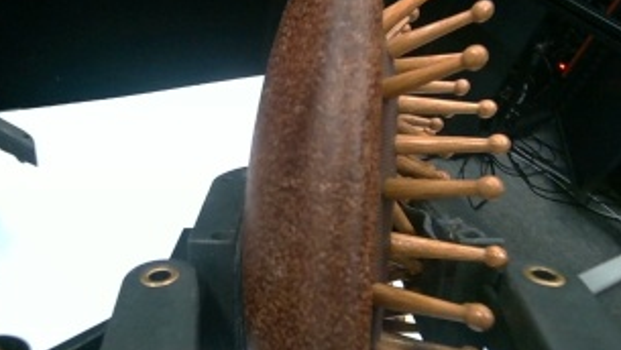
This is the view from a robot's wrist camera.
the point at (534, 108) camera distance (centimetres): 191.6
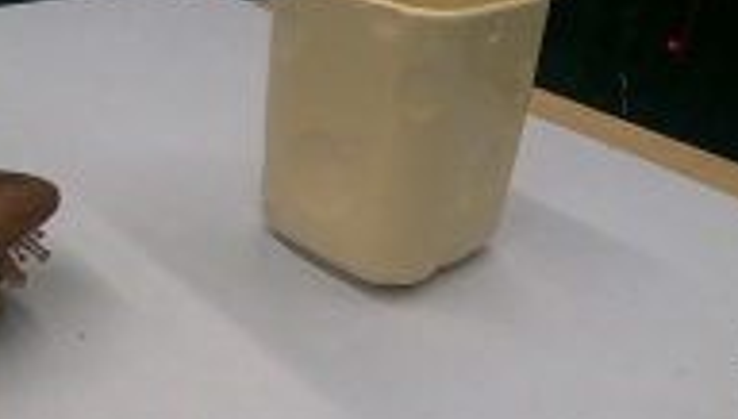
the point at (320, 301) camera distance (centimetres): 31.0
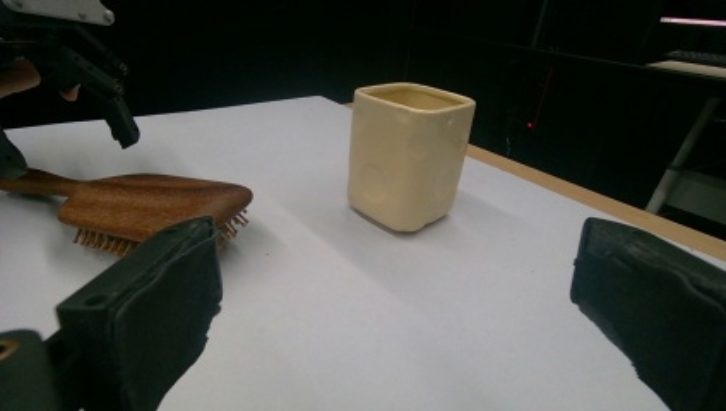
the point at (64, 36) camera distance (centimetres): 28.7
